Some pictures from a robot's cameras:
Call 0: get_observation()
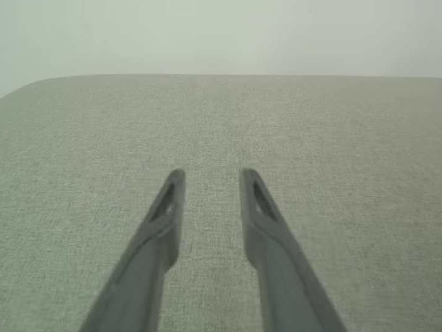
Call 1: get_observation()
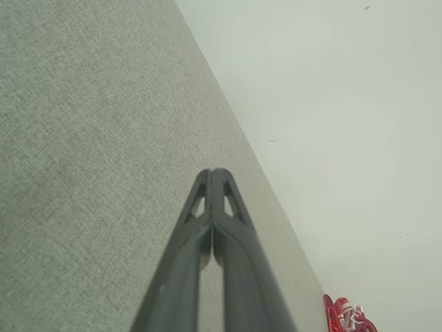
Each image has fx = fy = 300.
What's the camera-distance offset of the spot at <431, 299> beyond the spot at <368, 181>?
Estimated 8.2 inches.

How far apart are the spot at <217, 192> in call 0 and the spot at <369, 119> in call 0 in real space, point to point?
Somewhere around 7.9 inches.

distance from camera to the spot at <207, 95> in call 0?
Maybe 14.8 inches.

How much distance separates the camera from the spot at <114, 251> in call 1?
Close to 6.9 inches.

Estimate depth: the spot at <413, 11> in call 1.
Maybe 20.7 inches.

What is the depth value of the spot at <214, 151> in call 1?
13.9 inches or so.

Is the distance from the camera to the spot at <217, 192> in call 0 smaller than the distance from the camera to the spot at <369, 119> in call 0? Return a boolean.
true

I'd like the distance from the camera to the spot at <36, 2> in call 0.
About 22.2 inches.

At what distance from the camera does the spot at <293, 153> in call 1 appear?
27.5 inches or so.

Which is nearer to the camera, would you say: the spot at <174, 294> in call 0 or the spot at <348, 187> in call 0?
The spot at <174, 294> in call 0, I think.

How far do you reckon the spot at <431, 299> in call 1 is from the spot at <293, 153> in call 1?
That's roughly 28.1 inches.

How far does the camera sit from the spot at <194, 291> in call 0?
7.1 inches.

